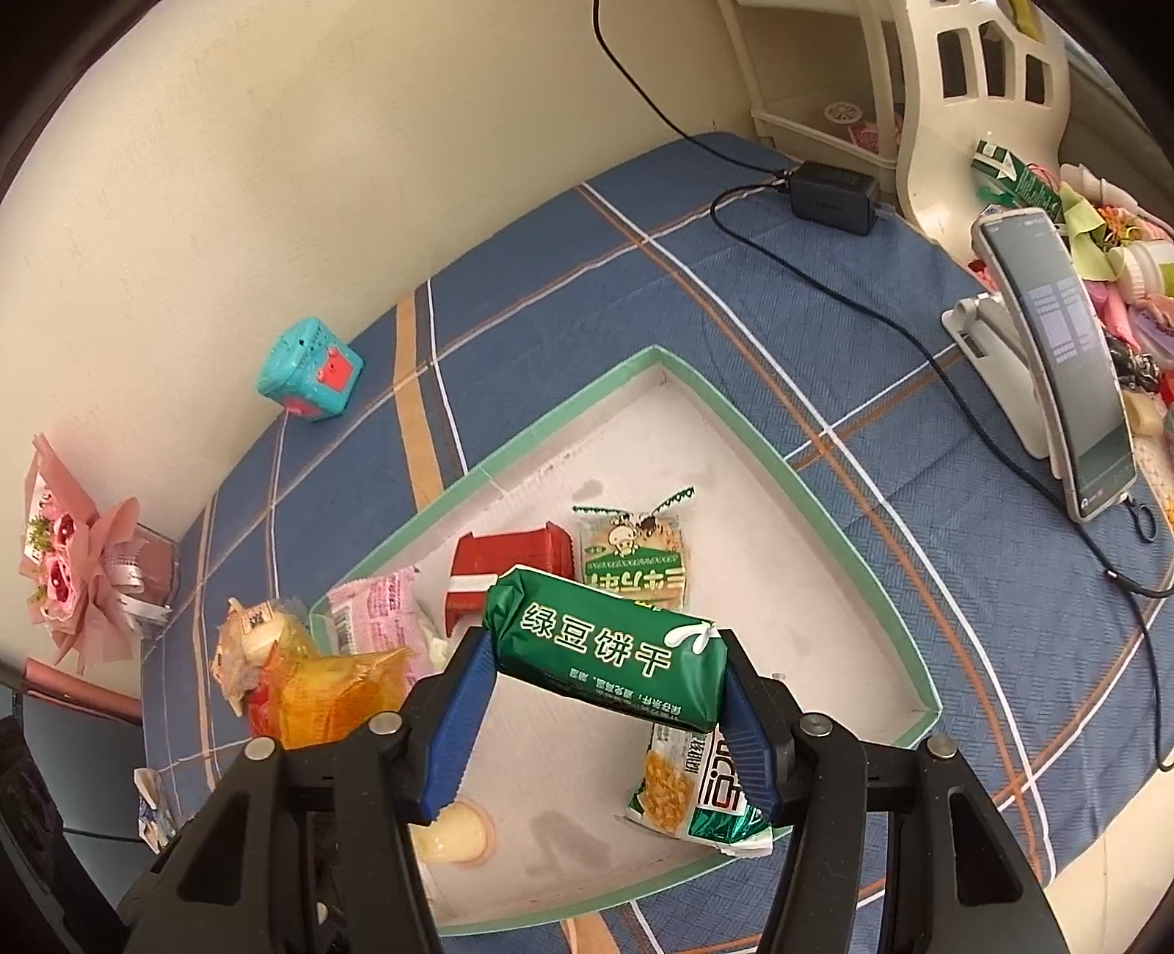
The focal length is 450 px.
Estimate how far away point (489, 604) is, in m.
0.116
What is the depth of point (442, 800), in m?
0.066
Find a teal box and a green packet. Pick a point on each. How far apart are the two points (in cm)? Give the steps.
Teal box: pixel (312, 369), depth ≈ 34.7 cm
Green packet: pixel (577, 641), depth ≈ 10.6 cm
Difference in the image plane ≈ 31.0 cm
Depth difference = 34.7 − 10.6 = 24.1 cm
Total distance = √(difference in the image plane² + depth difference²) = √(31.0² + 24.1²) = 39.3 cm
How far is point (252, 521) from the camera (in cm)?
39.7
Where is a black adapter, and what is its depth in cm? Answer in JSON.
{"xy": [833, 197], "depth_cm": 23.1}
